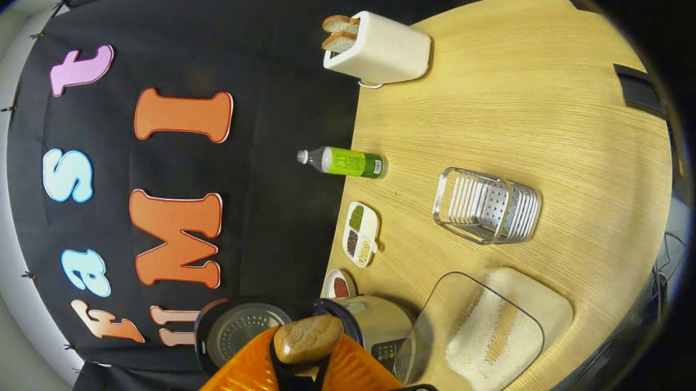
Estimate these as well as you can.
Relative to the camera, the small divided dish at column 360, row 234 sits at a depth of 68.3 cm.
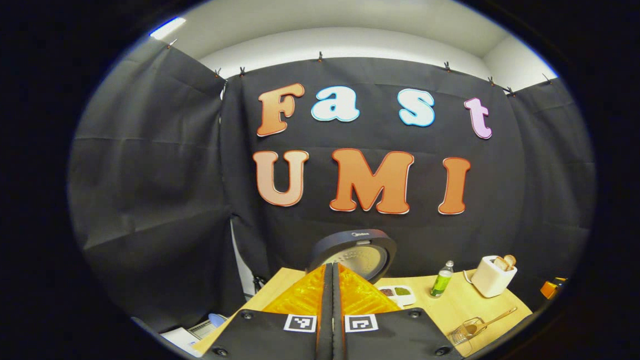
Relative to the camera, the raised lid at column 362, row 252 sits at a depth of 37.8 cm.
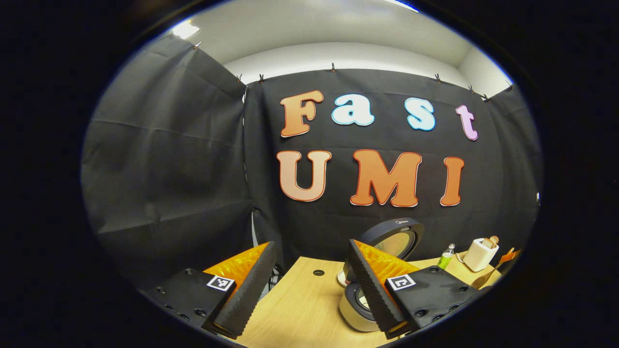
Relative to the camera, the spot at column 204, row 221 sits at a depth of 58.9 cm.
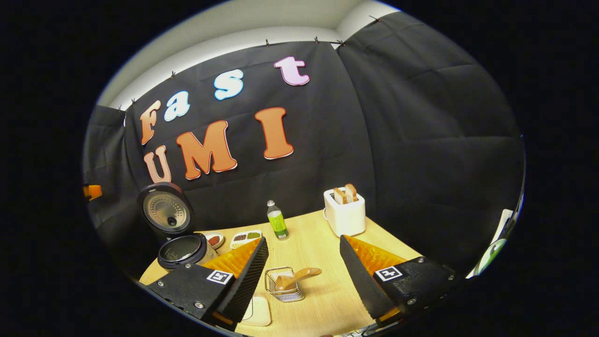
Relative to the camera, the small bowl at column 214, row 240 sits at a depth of 62.9 cm.
